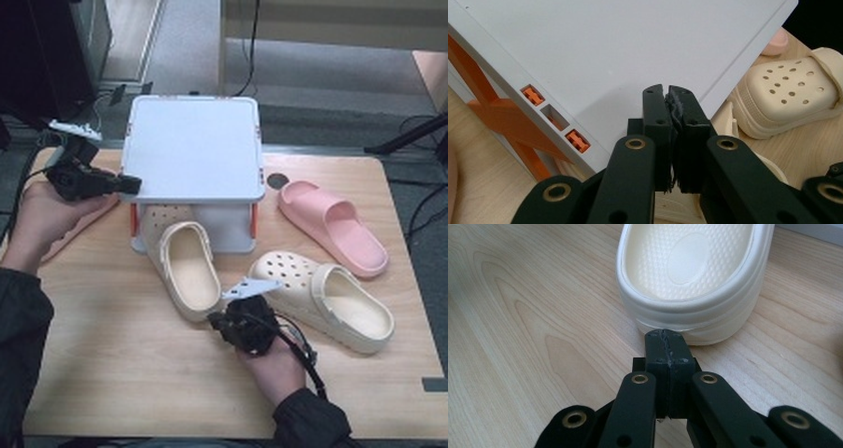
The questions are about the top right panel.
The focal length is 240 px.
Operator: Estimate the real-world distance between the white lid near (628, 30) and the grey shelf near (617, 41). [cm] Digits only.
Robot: 1.1
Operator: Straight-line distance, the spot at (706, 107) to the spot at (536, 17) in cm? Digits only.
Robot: 9.5
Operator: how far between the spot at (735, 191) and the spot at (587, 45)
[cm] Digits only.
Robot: 9.6
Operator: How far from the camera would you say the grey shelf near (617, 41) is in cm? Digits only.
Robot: 12.8
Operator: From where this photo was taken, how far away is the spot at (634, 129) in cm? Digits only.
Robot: 8.6
